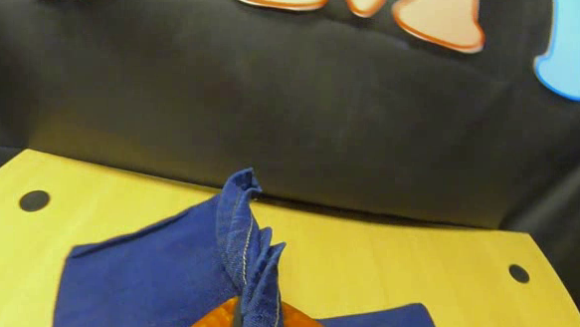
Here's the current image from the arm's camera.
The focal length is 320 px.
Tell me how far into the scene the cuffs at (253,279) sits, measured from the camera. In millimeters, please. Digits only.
144

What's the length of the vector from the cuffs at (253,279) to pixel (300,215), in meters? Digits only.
0.321

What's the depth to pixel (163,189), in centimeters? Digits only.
45.1

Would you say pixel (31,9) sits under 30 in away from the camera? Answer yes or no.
Yes

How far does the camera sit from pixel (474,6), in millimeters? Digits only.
303

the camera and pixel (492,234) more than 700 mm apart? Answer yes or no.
No

